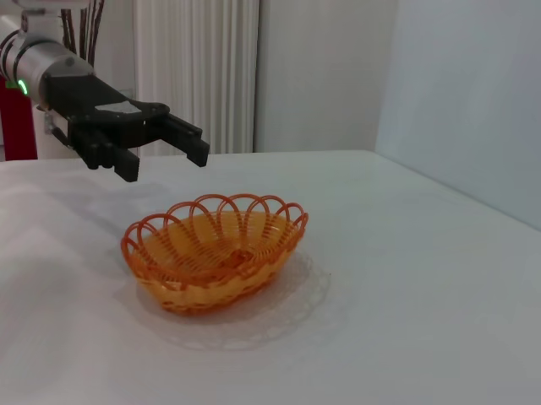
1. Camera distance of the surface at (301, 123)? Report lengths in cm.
Roughly 165.3 centimeters.
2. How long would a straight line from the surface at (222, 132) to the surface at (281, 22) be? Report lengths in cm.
51.7 centimeters
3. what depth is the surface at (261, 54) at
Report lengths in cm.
I'd estimate 200.6 centimeters.
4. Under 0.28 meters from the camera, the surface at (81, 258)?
no
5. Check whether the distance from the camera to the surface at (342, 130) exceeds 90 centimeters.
yes
